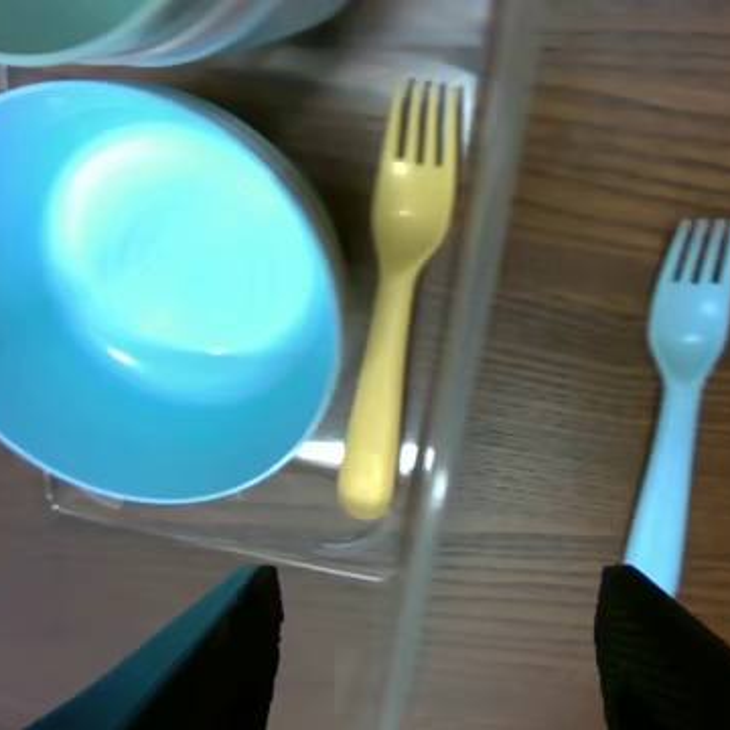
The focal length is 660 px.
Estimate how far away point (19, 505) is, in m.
0.296
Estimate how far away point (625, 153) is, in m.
0.203
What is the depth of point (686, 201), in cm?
20.6
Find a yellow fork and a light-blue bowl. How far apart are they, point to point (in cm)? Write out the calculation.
Yellow fork: at (420, 149), depth ~ 20.7 cm
Light-blue bowl: at (122, 264), depth ~ 21.6 cm
Offset across the image ~ 10.4 cm
Depth offset = 21.6 - 20.7 = 0.9 cm
Total distance = sqrt(offset across the image**2 + depth offset**2) = sqrt(10.4**2 + 0.9**2) = 10.4 cm
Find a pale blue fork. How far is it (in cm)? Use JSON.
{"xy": [690, 315], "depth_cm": 21.3}
